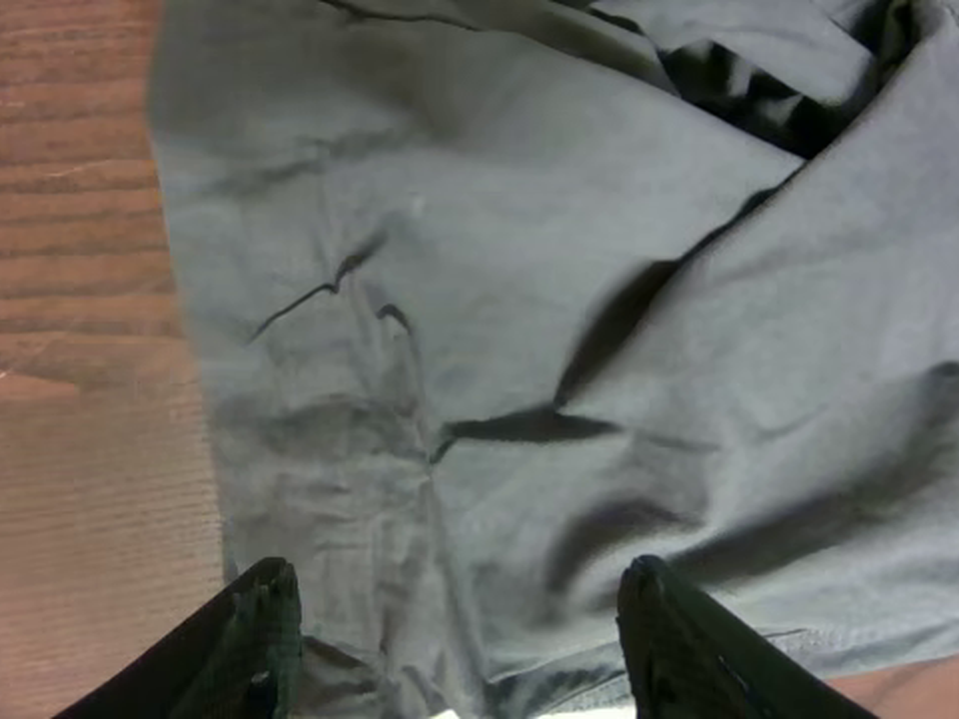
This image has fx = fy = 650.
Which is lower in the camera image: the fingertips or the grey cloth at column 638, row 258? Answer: the fingertips
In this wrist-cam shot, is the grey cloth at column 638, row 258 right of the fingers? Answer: yes
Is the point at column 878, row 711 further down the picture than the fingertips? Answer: yes
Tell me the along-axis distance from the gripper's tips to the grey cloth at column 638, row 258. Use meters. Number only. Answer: 0.145
